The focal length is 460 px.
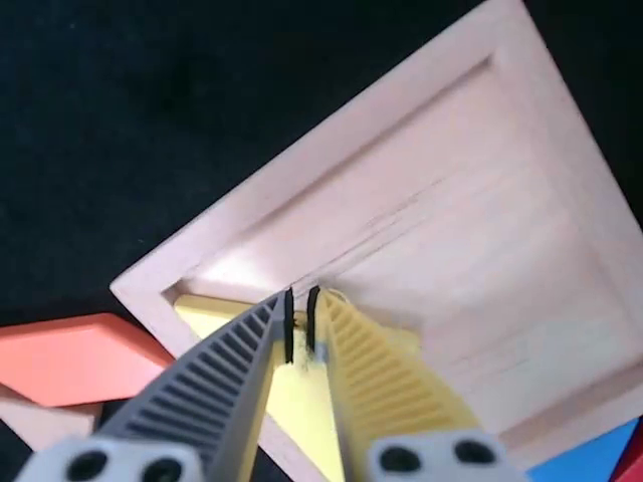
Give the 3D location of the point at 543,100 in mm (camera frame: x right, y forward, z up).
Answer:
(55, 109, 32)

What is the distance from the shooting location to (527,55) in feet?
0.35

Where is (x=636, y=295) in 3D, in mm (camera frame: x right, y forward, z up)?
(90, 127, -17)

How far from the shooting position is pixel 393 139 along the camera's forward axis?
4.46 inches

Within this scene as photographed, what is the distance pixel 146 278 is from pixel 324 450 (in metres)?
0.08

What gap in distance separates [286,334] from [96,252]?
5.6 centimetres

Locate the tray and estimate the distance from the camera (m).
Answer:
[472,191], 0.118 m

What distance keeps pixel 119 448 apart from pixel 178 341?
6.1 cm

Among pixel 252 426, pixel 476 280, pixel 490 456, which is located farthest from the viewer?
pixel 476 280

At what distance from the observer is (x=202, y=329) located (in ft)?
0.42

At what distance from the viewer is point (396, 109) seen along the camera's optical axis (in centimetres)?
10.8

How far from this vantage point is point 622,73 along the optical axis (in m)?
0.11

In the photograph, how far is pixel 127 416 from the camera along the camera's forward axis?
3.27 inches

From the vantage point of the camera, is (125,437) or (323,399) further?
(323,399)

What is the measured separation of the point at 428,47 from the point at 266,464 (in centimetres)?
13.6

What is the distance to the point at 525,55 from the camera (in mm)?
106

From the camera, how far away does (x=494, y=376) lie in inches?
5.46

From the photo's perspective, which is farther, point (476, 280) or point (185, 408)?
point (476, 280)
